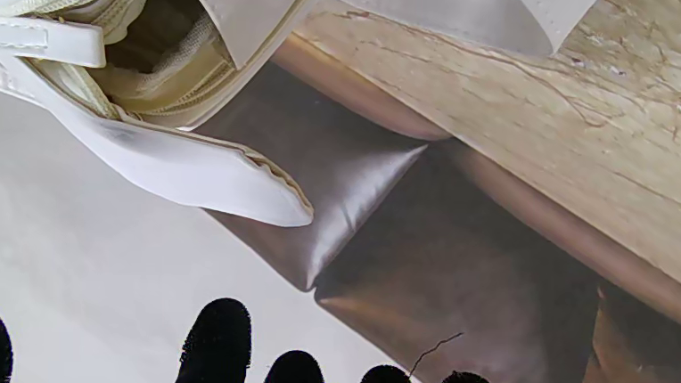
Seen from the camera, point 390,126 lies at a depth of 538 mm.
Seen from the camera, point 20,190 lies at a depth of 553 mm.
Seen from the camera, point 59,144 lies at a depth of 566 mm.
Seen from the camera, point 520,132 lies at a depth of 390 mm.
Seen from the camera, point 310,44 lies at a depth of 563 mm.
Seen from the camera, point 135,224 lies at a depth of 530 mm.
